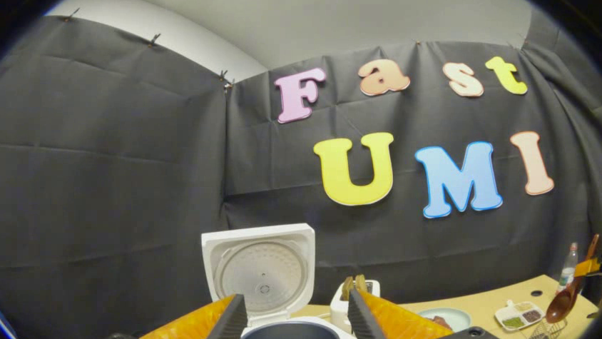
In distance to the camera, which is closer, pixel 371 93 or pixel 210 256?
pixel 210 256

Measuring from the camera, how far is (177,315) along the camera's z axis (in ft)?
2.246

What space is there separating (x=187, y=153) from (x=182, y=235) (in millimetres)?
455

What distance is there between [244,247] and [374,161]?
67.9 cm

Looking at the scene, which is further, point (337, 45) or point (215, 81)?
point (337, 45)

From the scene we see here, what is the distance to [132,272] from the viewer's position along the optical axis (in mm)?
598

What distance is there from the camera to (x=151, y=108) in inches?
34.27

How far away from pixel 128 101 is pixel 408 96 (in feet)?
4.095

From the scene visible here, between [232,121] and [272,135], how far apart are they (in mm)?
347

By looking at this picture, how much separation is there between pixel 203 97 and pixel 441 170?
51.71 inches

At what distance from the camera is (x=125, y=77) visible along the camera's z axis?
0.732 meters

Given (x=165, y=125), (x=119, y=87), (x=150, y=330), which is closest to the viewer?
(x=150, y=330)

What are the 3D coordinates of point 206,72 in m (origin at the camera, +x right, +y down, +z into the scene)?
(-0.604, -0.745, 1.285)

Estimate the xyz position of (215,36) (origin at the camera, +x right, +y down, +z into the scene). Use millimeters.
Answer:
(-1129, -2132, 2463)

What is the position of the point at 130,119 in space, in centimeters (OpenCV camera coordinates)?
(-72.0, -27.1, 75.3)

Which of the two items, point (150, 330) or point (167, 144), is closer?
point (150, 330)

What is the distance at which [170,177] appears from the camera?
35.72 inches

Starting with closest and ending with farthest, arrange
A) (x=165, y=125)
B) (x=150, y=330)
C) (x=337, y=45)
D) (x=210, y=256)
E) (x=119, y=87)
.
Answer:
(x=210, y=256) < (x=150, y=330) < (x=119, y=87) < (x=165, y=125) < (x=337, y=45)

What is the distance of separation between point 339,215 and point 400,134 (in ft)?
1.565

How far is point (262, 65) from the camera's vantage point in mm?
3333

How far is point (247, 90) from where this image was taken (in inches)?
53.97

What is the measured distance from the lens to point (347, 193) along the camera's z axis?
92.1 centimetres

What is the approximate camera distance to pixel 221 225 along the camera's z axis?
1113 mm
